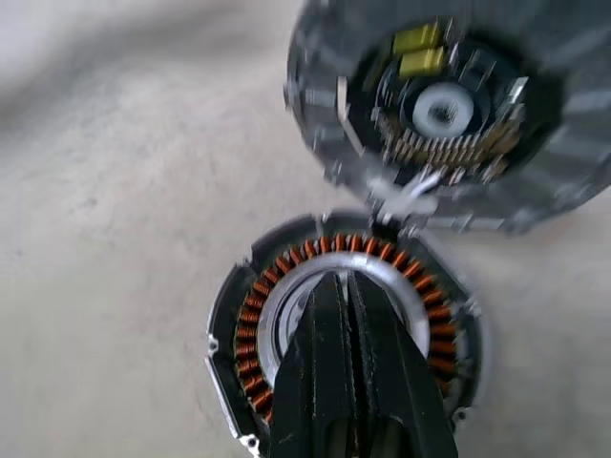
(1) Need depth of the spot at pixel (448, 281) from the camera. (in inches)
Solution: Its depth is about 4.9 in.
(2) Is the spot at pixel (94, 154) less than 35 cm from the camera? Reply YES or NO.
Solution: YES.
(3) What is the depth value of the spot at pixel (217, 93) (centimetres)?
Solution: Looks like 24.7 cm.
